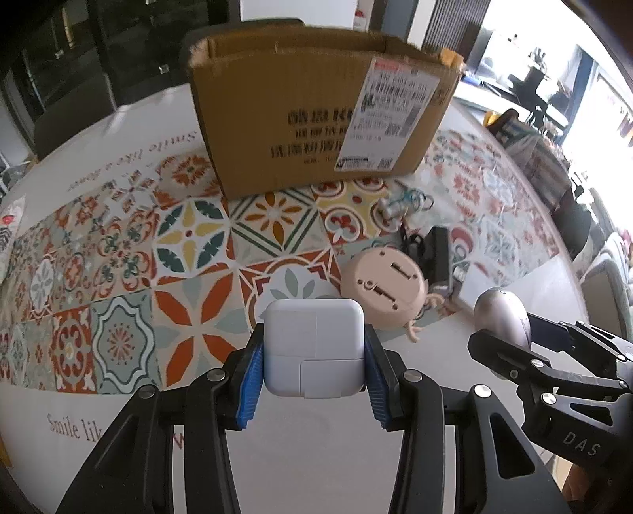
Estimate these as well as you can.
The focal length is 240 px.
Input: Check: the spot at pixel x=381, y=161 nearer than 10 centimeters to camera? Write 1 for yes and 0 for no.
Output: 0
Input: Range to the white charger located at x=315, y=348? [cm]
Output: Roughly 8.7 centimeters from the viewpoint.
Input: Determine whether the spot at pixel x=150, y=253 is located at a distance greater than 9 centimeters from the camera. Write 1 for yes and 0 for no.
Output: 1
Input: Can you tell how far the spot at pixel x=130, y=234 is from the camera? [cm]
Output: Roughly 21.2 centimeters.
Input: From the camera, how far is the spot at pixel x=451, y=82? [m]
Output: Its depth is about 0.144 meters.
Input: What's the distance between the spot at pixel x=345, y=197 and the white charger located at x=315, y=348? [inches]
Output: It comes to 7.7 inches.
